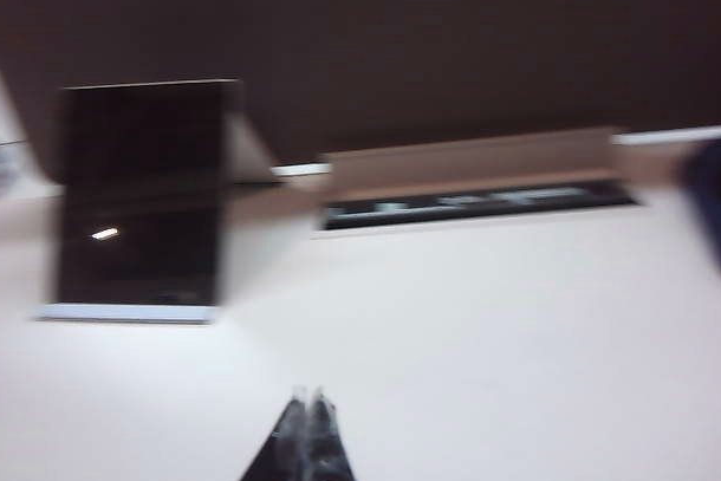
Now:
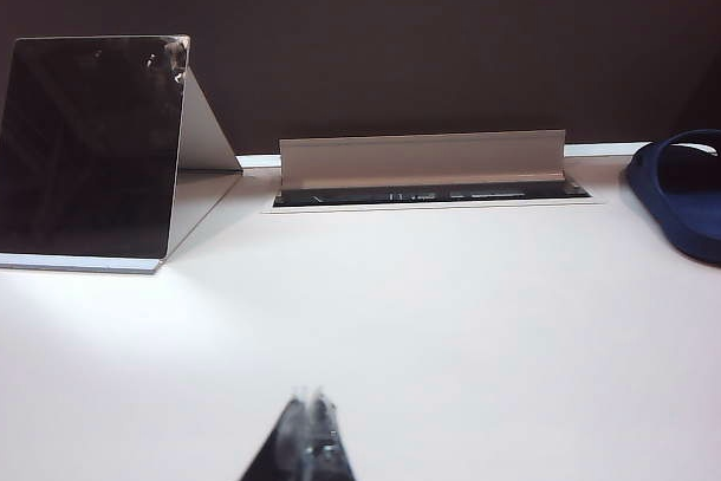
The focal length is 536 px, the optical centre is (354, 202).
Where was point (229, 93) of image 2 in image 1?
[269, 109]
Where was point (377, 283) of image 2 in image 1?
[430, 329]
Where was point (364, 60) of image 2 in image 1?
[404, 68]
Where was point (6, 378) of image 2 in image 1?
[105, 453]
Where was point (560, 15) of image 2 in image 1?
[615, 8]
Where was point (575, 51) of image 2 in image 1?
[630, 43]
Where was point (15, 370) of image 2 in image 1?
[111, 443]
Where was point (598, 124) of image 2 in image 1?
[654, 115]
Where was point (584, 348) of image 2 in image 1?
[637, 413]
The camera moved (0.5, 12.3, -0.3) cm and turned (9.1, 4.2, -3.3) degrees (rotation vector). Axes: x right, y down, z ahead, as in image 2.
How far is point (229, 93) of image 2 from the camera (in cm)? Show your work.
Match in image 1: (269, 109)
Lens distortion: small
Without the rotation = (269, 109) rotated by (-9.1, -4.2, 3.3) degrees = (233, 189)
Shift in y = 189 - 93 = 96 px
Pixels from centre = 189 - 202 = -13 px
Depth = (focal length * move down - pixels from centre * move ahead) / shift = (536 * 12.3 - (-13) * (-0.3)) / 96 = (6592.8 - 3.9) / 96 = 6588.9 / 96 = 68.6 cm
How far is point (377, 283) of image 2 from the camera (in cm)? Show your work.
Match in image 1: (430, 329)
Lens distortion: small
Without the rotation = (430, 329) rotated by (-9.1, -4.2, 3.3) degrees = (383, 425)
Shift in y = 425 - 283 = 142 px
Pixels from centre = 425 - 202 = 223 px
Depth = (focal length * move down - pixels from centre * move ahead) / shift = (536 * 12.3 - 223 * (-0.3)) / 142 = (6592.8 - (-66.9)) / 142 = 6659.7 / 142 = 46.9 cm
